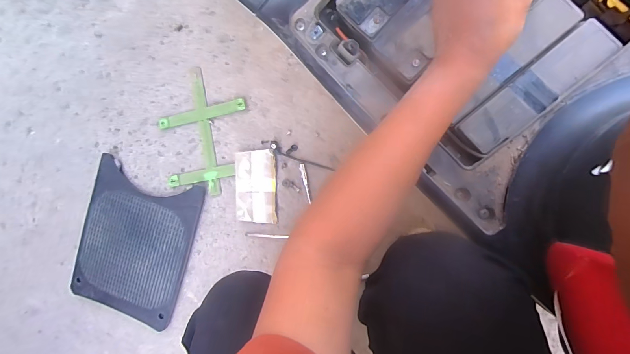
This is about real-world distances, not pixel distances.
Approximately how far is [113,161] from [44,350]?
0.52 m

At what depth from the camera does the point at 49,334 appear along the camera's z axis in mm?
773

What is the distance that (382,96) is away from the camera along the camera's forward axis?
40.9cm

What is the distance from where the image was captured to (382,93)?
409 mm

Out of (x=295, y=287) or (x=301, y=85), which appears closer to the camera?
(x=295, y=287)

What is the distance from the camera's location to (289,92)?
2.352 feet

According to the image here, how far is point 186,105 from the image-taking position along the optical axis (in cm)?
75.8

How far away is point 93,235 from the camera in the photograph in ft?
2.54

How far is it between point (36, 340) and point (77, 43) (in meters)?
0.77

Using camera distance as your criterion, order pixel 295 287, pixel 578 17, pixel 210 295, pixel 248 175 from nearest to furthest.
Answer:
1. pixel 295 287
2. pixel 578 17
3. pixel 210 295
4. pixel 248 175

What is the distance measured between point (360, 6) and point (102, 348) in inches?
37.96

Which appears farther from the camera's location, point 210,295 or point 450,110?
point 210,295

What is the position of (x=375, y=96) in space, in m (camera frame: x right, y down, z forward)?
(0.084, -0.111, 0.411)

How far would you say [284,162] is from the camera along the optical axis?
0.71 metres

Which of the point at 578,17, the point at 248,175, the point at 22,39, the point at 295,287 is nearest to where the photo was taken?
the point at 295,287

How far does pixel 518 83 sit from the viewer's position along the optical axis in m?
0.36

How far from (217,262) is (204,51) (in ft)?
1.74

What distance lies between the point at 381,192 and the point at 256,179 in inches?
19.03

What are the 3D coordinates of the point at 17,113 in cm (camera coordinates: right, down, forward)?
(-80.1, -17.1, 80.3)

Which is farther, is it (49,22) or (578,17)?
(49,22)

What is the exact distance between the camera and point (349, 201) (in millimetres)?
274

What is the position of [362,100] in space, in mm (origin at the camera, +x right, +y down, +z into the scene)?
(66, -107, 414)

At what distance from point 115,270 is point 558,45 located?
38.15 inches
